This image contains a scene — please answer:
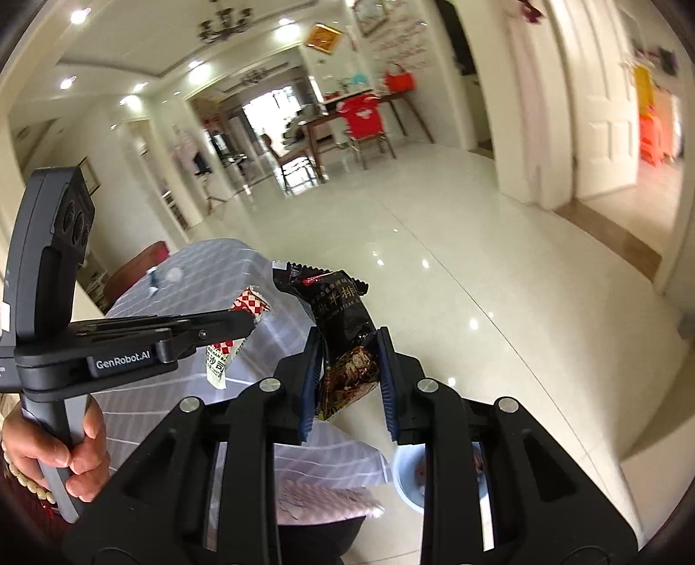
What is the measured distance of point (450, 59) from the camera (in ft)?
5.743

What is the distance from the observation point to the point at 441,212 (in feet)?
5.142

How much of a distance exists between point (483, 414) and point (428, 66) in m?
2.884

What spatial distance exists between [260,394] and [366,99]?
109.98 inches

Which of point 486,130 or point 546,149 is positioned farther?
point 486,130

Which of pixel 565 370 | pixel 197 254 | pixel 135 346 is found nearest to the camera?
pixel 135 346

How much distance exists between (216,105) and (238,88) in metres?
0.514

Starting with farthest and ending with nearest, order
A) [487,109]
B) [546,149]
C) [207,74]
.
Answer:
1. [207,74]
2. [487,109]
3. [546,149]

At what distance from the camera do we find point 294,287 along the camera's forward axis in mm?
137

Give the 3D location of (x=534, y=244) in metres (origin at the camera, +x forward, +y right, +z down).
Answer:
(1.074, 0.898, -0.111)

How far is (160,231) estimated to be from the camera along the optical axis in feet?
8.698

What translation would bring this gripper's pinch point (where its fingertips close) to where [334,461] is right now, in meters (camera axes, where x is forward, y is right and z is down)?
(0.165, -0.022, 0.227)

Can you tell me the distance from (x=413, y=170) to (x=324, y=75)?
271.0 cm

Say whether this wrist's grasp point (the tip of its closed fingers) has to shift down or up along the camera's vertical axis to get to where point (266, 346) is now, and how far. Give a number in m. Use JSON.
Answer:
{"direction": "down", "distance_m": 0.052}

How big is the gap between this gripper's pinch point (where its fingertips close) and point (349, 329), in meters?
0.023

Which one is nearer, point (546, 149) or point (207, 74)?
point (546, 149)

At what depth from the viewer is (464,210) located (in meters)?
1.498

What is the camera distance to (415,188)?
1939mm

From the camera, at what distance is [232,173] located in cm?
433.8

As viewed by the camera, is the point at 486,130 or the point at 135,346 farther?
the point at 486,130

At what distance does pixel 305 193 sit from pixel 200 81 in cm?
289.2

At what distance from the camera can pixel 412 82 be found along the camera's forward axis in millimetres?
2428

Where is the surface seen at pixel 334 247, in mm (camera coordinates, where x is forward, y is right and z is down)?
(1680, -95, -130)

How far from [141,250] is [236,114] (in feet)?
9.995

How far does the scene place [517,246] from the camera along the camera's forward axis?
1.111 m

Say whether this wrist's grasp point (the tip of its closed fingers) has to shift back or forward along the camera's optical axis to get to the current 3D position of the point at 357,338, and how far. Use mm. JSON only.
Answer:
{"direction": "back", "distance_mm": 23}

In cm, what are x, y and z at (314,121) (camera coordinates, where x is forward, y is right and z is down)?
(255.3, -37.1, -155.9)
